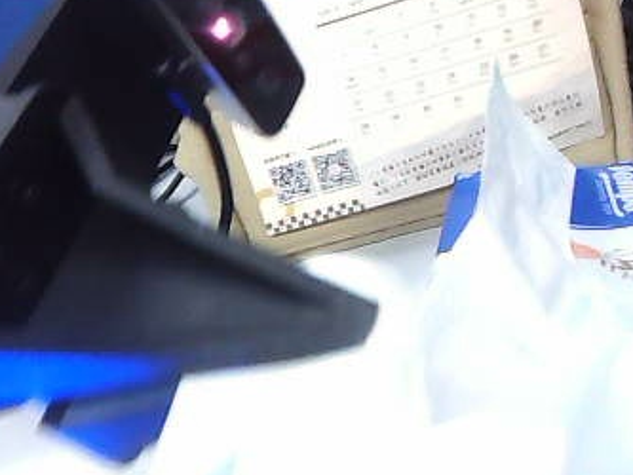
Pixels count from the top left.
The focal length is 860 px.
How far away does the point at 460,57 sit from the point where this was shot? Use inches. about 14.8 in
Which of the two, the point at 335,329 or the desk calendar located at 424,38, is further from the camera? the desk calendar located at 424,38
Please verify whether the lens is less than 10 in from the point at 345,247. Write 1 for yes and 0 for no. 0
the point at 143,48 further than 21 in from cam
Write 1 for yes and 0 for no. 0
